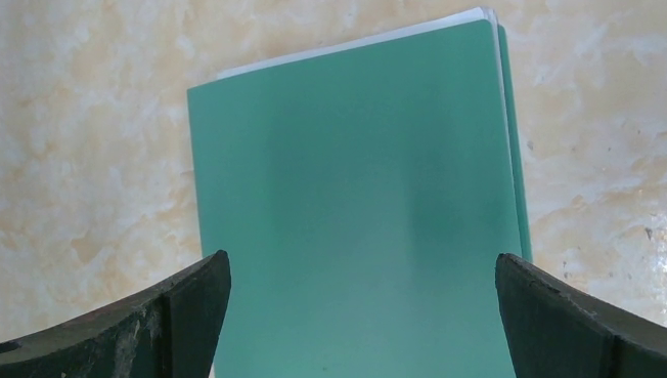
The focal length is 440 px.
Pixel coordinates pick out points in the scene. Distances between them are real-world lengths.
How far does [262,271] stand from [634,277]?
0.839 ft

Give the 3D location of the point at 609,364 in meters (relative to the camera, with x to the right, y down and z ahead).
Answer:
(0.050, 0.032, 0.074)

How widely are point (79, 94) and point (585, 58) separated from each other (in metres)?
0.44

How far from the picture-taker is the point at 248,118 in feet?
1.16

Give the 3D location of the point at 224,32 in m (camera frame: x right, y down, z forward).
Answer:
(-0.088, -0.128, 0.375)

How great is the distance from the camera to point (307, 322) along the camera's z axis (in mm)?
330

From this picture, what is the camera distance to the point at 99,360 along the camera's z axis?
80mm

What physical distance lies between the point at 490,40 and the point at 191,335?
24.9cm

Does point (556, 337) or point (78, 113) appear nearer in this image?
point (556, 337)

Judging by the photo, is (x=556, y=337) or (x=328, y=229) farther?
(x=328, y=229)

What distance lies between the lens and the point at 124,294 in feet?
1.36

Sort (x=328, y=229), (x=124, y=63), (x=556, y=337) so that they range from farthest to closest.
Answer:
(x=124, y=63)
(x=328, y=229)
(x=556, y=337)

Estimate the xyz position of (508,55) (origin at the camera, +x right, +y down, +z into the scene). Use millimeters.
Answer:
(113, -85, 276)

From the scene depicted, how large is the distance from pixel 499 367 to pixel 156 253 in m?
0.30

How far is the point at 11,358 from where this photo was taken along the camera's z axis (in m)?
0.07

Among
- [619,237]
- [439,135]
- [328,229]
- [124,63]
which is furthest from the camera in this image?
[124,63]

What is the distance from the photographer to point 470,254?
10.96 inches

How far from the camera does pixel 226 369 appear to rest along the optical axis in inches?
14.22

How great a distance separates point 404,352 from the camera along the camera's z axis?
295 mm

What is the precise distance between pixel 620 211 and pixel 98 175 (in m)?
0.43

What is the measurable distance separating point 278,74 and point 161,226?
0.561 feet

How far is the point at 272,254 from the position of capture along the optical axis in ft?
1.14
